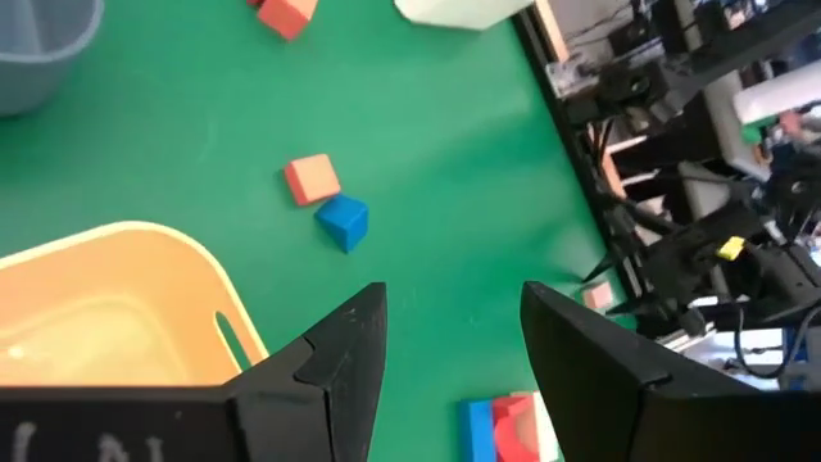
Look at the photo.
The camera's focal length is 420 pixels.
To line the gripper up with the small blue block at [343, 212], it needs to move 2.5 inches to the left.
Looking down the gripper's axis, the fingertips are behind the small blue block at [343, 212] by 7.8 inches.
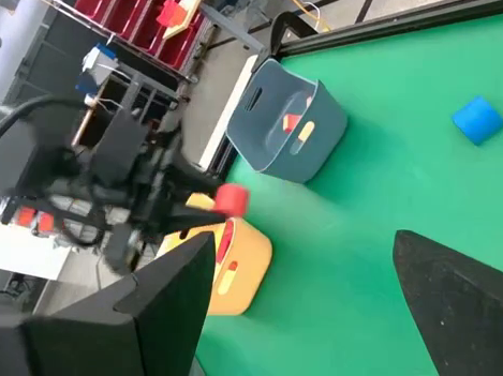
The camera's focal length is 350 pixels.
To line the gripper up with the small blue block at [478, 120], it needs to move 6.9 inches to the right.
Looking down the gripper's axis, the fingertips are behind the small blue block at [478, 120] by 8.2 inches.
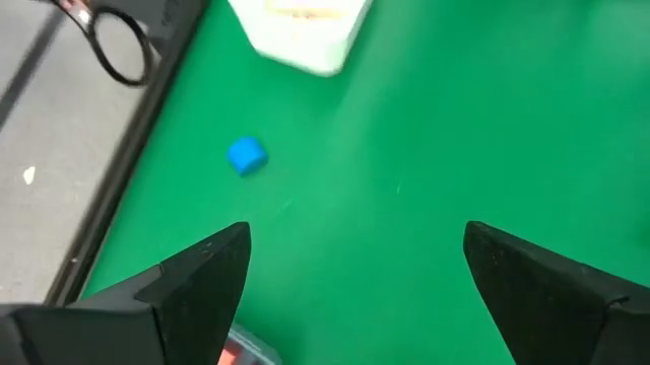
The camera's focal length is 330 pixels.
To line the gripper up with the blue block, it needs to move 3.8 inches to the left.
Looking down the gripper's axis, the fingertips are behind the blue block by 9.5 inches.
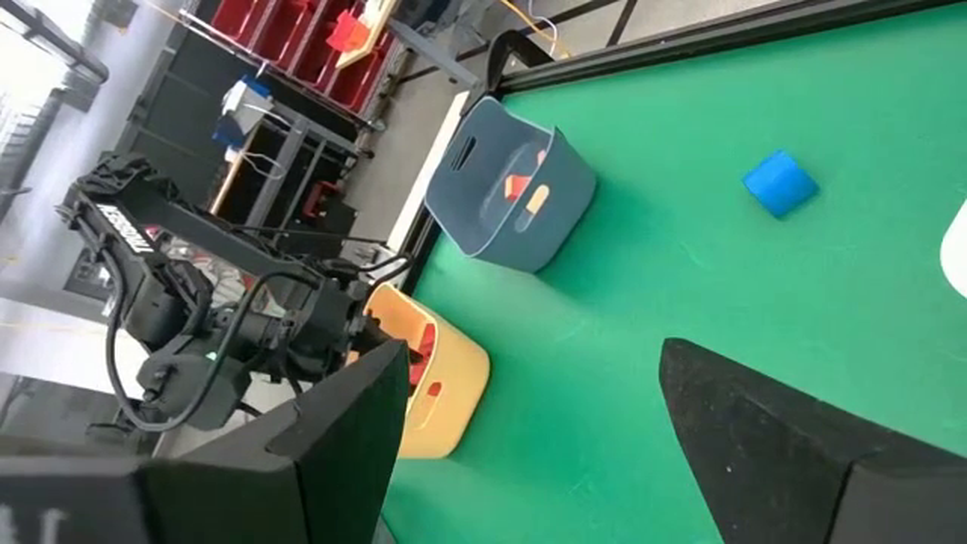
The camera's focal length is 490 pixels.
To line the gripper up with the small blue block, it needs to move 6.9 inches to the right.
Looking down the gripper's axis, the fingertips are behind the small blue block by 8.2 inches.
